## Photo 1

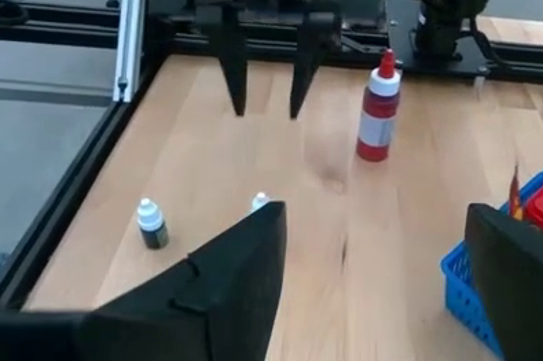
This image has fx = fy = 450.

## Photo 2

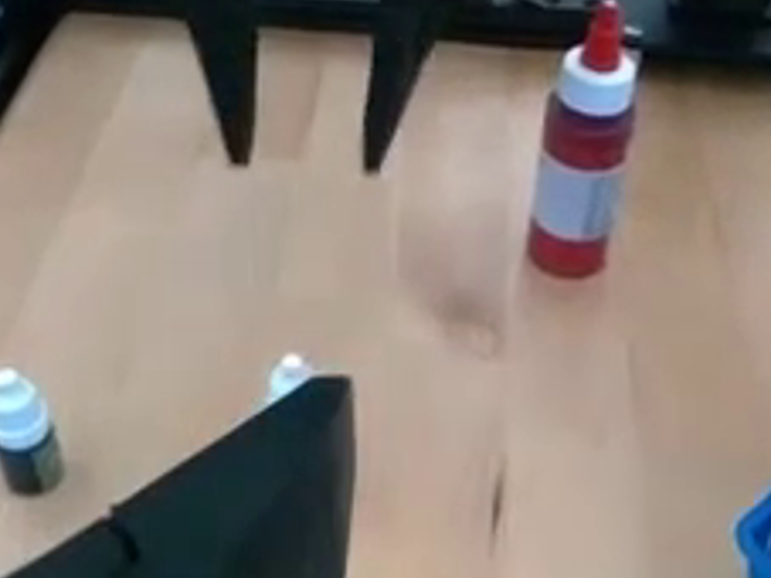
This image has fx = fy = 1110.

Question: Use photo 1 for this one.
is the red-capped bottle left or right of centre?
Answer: right

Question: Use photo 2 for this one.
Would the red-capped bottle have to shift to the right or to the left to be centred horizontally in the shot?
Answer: left

